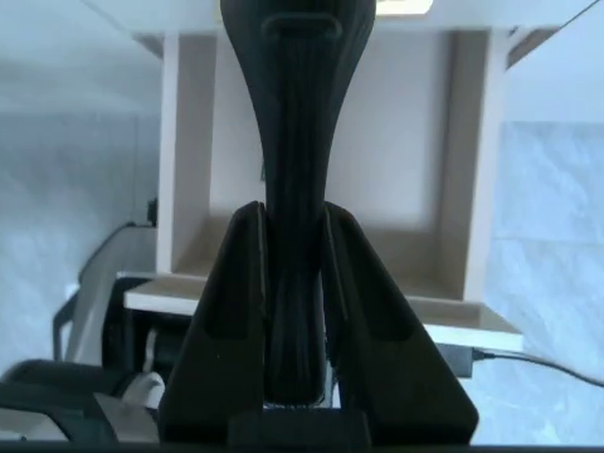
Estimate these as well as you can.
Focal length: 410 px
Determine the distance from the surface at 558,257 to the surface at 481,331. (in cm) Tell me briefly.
The distance from the surface at 558,257 to the surface at 481,331 is 67.6 centimeters.

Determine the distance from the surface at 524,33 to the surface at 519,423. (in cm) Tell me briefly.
The distance from the surface at 524,33 to the surface at 519,423 is 104.7 centimeters.

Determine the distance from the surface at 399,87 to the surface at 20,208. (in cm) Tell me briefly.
The distance from the surface at 399,87 to the surface at 20,208 is 104.8 centimeters.

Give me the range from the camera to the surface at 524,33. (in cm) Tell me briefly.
The surface at 524,33 has a depth from the camera of 36.7 centimeters.

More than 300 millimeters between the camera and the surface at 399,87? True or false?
true

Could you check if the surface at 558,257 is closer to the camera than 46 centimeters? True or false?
false

